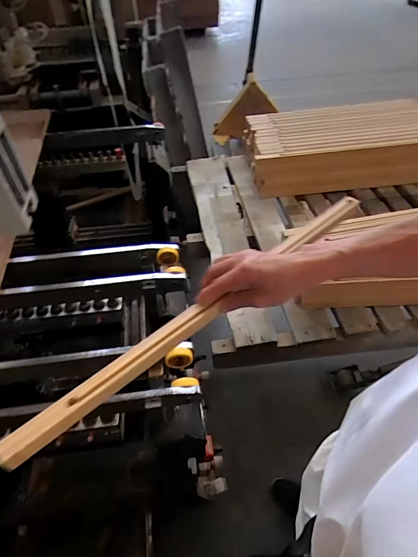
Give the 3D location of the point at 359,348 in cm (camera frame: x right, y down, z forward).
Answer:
(39.5, 18.7, 90.2)

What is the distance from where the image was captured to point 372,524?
23.5 centimetres

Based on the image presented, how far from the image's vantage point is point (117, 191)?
2124 millimetres

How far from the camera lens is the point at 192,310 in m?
0.465

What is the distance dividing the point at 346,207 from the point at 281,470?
129.6 cm

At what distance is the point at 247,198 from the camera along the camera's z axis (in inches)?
48.80

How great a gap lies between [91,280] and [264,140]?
2.838ft

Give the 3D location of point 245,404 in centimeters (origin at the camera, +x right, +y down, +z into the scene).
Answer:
(17.4, 60.9, 161.5)

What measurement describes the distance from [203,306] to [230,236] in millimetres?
702

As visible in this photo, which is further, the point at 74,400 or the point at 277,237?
the point at 277,237

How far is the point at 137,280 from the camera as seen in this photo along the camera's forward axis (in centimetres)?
67.7

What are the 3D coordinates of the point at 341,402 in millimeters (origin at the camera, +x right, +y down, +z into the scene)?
(626, 587, 1595)

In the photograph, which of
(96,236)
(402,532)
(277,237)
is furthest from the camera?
(96,236)

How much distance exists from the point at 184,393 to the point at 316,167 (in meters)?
0.954

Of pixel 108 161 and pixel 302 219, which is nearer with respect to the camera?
pixel 302 219

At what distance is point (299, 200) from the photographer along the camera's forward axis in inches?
50.70

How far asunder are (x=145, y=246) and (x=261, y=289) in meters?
0.382

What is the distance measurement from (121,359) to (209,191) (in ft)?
3.236

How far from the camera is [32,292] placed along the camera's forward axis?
0.667m

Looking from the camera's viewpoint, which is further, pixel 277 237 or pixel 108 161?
pixel 108 161

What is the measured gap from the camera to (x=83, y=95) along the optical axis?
1.932 m

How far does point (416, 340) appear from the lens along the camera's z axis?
2.920 ft

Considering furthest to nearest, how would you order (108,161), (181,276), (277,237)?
(108,161), (277,237), (181,276)
